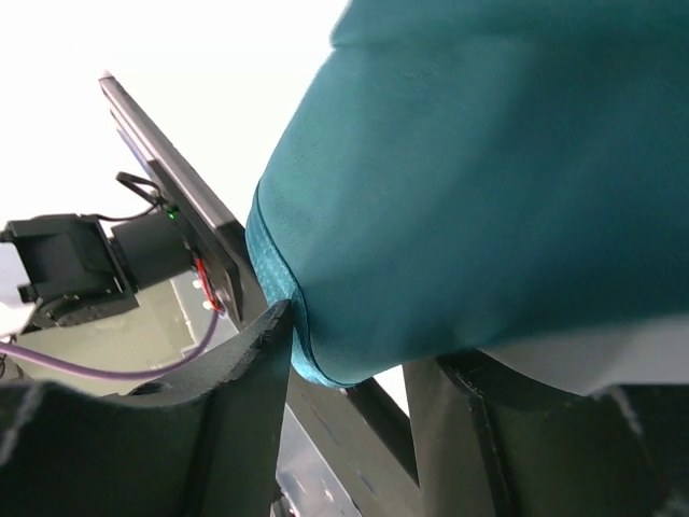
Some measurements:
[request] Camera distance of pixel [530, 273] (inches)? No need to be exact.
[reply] 4 inches
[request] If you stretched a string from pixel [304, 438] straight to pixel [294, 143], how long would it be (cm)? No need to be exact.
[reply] 31 centimeters
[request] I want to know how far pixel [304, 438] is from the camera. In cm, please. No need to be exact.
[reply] 37 centimeters
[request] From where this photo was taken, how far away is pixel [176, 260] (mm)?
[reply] 375 millimeters
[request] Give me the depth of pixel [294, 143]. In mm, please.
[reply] 136 millimeters
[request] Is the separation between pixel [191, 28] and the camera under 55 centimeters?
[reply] yes
